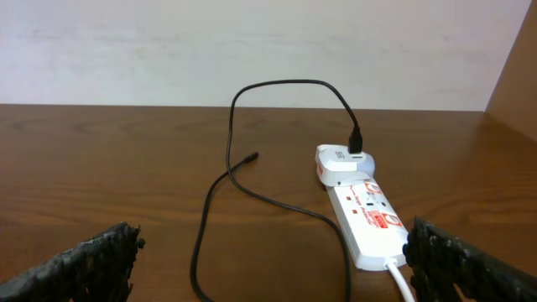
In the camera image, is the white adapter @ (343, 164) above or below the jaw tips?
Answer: above
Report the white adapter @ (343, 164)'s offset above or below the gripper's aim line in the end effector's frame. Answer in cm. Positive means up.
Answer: -8.3
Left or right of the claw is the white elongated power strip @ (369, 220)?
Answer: right
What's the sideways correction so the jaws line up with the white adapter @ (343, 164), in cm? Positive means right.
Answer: 9.3
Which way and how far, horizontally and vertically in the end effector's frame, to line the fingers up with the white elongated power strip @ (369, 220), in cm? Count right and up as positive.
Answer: [11.1, -12.1]
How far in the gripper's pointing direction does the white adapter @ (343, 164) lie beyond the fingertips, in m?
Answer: 0.224
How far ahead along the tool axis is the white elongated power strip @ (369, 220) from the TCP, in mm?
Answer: 165
